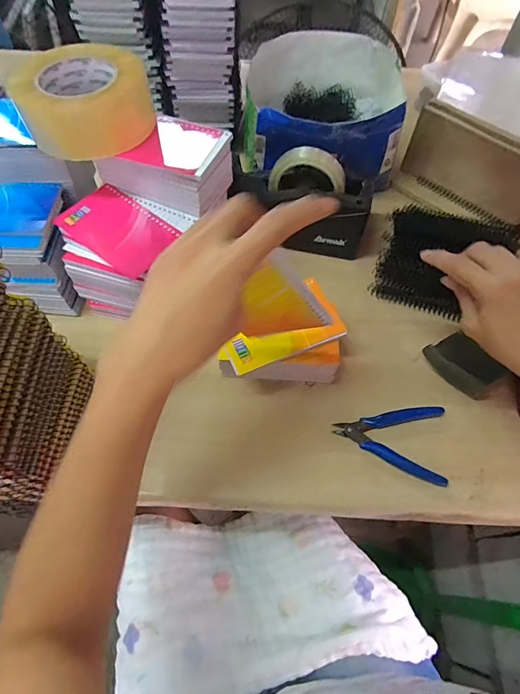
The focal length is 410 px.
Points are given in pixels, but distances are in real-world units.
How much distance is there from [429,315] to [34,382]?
45.6cm

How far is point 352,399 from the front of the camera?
481mm

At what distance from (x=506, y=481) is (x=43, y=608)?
434 millimetres

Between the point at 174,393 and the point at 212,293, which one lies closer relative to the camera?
the point at 212,293

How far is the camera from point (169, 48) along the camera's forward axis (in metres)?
0.54

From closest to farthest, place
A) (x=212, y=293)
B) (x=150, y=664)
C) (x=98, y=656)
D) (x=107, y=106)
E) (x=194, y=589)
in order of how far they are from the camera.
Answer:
1. (x=212, y=293)
2. (x=98, y=656)
3. (x=107, y=106)
4. (x=150, y=664)
5. (x=194, y=589)

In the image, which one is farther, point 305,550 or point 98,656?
point 305,550

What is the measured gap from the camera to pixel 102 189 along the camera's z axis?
0.48m

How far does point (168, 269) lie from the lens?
0.824ft

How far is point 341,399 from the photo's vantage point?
1.574ft

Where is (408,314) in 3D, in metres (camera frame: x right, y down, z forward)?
(0.193, -0.042, 0.537)

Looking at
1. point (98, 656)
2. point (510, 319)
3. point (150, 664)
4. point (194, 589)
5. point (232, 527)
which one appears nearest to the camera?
point (98, 656)

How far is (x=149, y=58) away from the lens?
57.2 cm

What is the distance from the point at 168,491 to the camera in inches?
17.08

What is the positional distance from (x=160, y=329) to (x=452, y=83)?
0.74 metres

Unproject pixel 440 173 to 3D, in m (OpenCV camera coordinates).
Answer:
(0.273, -0.262, 0.623)

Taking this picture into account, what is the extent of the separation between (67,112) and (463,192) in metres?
0.54

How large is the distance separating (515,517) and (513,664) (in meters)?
0.57

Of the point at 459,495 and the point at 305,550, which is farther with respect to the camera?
the point at 305,550

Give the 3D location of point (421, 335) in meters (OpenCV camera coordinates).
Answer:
(0.205, -0.015, 0.522)

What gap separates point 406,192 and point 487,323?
1.240 feet

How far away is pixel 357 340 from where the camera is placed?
0.53 m

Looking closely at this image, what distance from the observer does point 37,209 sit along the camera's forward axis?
0.46 metres
